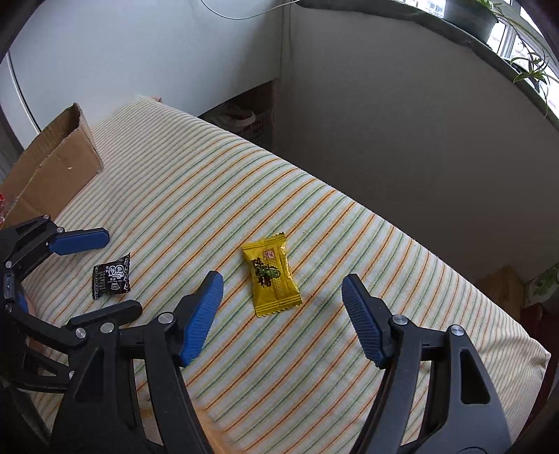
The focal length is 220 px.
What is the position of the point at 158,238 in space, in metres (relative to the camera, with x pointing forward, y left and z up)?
(0.137, 0.088, -0.012)

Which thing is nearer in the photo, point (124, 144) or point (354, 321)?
point (354, 321)

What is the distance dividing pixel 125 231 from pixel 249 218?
10.3cm

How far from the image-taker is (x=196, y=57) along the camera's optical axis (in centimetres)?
32.7

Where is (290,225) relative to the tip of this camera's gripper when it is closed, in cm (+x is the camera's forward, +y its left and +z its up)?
(1.7, -0.6, 3.4)

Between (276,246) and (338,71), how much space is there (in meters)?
0.510

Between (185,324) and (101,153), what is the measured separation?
25.7cm

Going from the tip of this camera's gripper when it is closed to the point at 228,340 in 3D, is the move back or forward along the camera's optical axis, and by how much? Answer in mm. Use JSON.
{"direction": "back", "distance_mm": 22}

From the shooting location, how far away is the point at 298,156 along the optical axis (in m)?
0.758

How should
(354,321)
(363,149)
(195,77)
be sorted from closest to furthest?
(354,321) → (195,77) → (363,149)

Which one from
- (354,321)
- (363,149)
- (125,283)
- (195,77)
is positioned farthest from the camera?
(363,149)

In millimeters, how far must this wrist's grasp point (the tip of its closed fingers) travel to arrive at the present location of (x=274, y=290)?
12

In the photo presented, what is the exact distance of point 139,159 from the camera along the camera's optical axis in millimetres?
181

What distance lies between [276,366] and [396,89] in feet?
1.735

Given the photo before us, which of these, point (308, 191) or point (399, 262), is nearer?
point (399, 262)

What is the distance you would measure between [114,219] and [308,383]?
19.0 cm

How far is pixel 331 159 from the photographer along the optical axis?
65.8 cm

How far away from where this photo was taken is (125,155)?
185 millimetres

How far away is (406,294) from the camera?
121mm

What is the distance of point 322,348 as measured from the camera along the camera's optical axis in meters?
0.106

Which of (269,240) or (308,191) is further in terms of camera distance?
(308,191)

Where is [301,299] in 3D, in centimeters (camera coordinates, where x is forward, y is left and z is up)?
(11.8, -1.2, -4.5)

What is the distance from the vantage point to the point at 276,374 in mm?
98

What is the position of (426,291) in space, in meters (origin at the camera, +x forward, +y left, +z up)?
(0.121, -0.102, -0.050)

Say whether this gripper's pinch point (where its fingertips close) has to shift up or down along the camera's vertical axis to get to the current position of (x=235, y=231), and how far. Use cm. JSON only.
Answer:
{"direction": "up", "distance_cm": 2.9}

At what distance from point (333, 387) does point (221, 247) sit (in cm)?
11.2

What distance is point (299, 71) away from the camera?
1.644 ft
